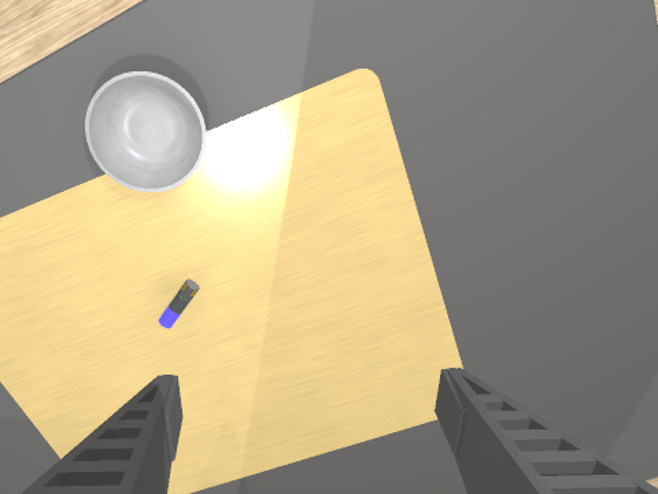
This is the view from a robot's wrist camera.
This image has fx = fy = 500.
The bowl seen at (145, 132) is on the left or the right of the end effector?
left
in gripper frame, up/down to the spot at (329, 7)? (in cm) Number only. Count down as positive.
-9.0
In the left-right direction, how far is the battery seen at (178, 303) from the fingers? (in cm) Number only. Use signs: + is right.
-8.6
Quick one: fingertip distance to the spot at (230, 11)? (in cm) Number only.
32.0
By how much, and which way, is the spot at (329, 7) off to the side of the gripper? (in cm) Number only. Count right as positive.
+3.9
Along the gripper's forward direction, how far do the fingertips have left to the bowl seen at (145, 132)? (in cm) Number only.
29.9
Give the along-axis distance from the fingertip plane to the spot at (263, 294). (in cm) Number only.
30.1
